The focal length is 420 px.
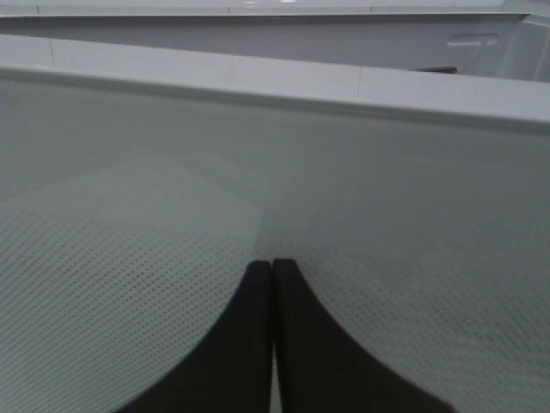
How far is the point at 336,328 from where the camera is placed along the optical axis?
0.270 ft

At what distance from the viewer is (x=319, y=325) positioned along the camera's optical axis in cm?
8.3

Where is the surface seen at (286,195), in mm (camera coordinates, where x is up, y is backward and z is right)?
(-2, -113, 4)

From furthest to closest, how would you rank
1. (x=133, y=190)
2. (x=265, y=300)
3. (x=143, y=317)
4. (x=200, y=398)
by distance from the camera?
(x=143, y=317), (x=133, y=190), (x=265, y=300), (x=200, y=398)

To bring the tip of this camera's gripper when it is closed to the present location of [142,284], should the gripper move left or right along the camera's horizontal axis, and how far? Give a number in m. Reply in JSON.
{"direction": "left", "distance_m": 0.041}

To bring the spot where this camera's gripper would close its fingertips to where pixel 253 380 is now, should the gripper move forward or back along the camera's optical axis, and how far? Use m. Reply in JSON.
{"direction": "back", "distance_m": 0.055}

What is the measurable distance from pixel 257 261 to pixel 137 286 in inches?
1.70

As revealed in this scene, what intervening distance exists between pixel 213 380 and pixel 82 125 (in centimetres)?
7.6

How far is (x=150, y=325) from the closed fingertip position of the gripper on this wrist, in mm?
46

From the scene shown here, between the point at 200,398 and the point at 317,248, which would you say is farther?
the point at 317,248

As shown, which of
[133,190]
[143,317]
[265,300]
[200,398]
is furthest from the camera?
[143,317]

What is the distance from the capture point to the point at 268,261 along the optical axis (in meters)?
0.113

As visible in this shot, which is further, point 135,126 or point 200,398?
point 135,126

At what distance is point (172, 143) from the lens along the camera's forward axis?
0.362ft

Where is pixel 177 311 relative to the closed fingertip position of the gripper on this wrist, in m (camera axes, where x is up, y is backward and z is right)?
(-0.008, -0.015, -0.031)

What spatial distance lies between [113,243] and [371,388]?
91 millimetres

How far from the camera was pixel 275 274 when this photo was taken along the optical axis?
107 mm

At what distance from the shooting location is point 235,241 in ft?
0.400

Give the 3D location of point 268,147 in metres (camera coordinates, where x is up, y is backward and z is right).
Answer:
(0.010, -0.107, -0.001)

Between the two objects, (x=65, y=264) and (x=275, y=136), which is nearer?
(x=275, y=136)

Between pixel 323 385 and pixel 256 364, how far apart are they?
1.3 centimetres

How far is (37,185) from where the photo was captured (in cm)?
12.2

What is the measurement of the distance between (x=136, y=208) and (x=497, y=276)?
0.332 ft

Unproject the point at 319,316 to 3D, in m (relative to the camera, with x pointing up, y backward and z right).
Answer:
(-0.026, -0.087, 0.009)

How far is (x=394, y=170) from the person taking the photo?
4.17 inches

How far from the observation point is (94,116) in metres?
0.109

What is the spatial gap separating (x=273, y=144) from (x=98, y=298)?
79 mm
